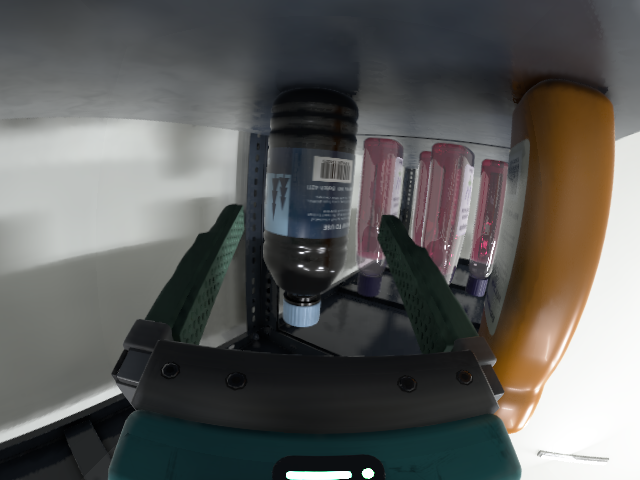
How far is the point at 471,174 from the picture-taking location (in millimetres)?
363

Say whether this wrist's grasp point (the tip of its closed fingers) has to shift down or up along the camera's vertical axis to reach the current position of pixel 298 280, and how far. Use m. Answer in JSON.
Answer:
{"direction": "down", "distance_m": 0.040}

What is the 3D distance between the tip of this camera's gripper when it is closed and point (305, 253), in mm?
33

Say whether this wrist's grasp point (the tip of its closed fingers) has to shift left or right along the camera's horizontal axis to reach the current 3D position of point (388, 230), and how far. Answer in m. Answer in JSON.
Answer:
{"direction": "right", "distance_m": 0.042}

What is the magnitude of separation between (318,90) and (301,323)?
0.576 ft

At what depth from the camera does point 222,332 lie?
0.515 metres

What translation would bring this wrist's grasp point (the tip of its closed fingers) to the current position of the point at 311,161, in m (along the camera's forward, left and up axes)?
(0.011, 0.001, 0.040)

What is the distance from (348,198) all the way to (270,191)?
0.055 m

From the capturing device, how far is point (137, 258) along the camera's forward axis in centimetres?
34.6

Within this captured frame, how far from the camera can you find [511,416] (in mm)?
109

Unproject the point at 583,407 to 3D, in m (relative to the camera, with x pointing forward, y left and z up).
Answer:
(0.891, -1.453, -0.924)

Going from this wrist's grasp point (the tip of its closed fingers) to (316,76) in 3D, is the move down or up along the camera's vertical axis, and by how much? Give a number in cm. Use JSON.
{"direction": "up", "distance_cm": 8.7}

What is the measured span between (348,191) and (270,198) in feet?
0.180

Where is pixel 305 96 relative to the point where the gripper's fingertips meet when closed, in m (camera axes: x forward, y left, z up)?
(0.001, 0.005, 0.082)

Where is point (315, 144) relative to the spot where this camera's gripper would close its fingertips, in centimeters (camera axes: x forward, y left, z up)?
(0.8, -0.2, 5.0)

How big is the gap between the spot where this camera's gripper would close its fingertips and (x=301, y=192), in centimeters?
2.7

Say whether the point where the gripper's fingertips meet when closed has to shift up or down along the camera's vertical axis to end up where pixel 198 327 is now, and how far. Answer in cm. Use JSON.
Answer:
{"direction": "down", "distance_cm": 4.1}

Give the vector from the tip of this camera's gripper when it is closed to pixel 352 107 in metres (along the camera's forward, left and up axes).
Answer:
(0.014, -0.027, 0.081)

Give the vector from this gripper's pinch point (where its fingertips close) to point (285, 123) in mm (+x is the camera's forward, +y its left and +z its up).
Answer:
(10, 18, 67)

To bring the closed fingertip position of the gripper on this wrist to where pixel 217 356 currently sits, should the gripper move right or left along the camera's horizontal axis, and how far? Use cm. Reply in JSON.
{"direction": "left", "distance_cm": 1.9}
